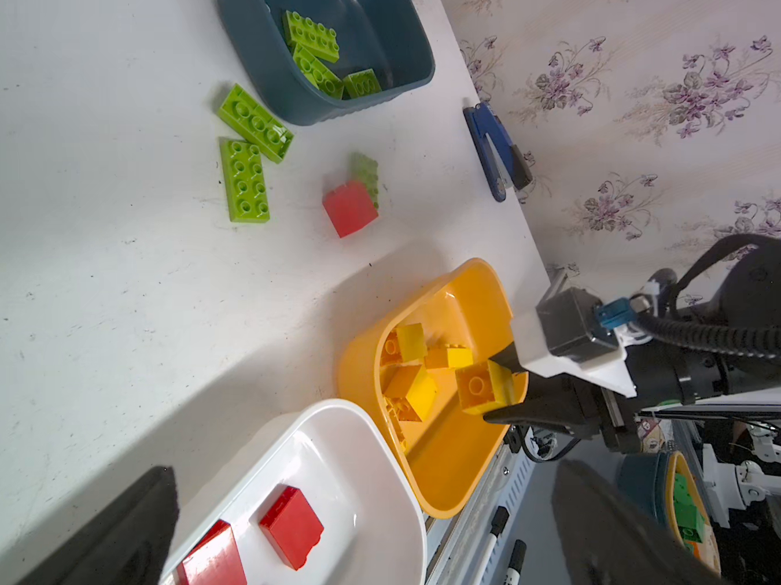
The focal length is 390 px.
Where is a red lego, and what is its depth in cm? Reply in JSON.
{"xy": [290, 524], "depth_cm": 27.8}
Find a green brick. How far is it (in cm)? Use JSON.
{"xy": [305, 32], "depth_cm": 40.4}
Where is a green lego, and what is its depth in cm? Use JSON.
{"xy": [243, 114], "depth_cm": 33.6}
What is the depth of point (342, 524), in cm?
32.3
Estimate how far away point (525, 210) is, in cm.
81.3
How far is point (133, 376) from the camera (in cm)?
24.7
